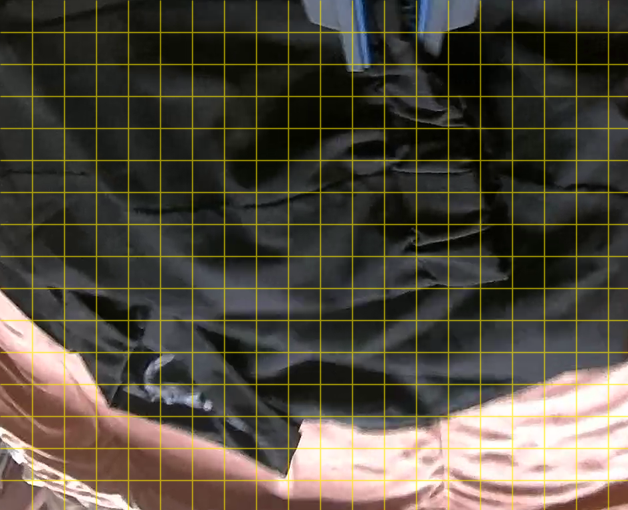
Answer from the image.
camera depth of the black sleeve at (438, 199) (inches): 4.7
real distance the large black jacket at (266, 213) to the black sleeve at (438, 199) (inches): 2.1
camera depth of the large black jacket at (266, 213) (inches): 5.1
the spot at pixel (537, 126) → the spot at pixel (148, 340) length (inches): 9.6
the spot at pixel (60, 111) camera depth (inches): 5.0
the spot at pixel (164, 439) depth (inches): 15.8
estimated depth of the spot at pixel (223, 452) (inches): 14.1
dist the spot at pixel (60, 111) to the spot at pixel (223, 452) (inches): 13.1
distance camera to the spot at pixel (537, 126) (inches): 4.1
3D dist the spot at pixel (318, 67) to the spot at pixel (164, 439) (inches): 16.9
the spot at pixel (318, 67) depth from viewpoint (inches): 4.5
